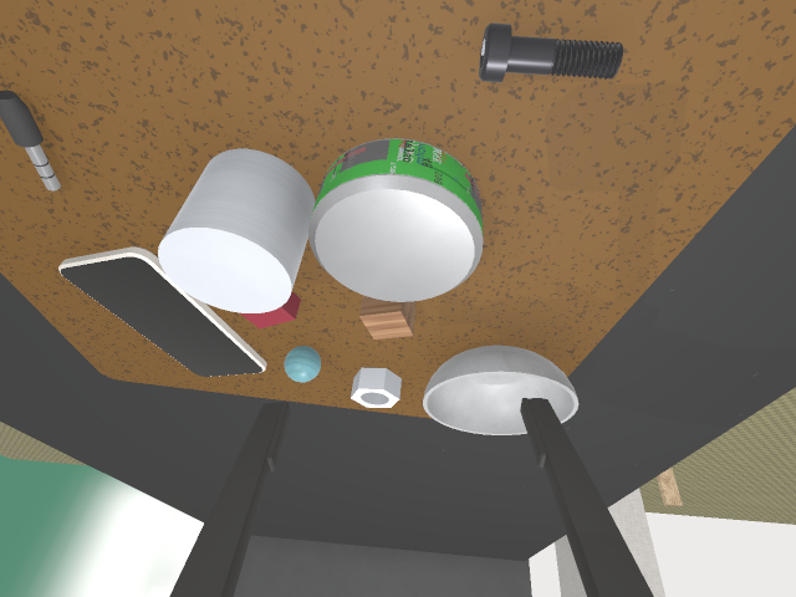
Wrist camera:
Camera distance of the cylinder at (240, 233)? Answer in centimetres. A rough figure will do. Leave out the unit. 18
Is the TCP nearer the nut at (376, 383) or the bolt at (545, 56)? bolt
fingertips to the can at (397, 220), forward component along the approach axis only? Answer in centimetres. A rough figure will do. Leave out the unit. 9
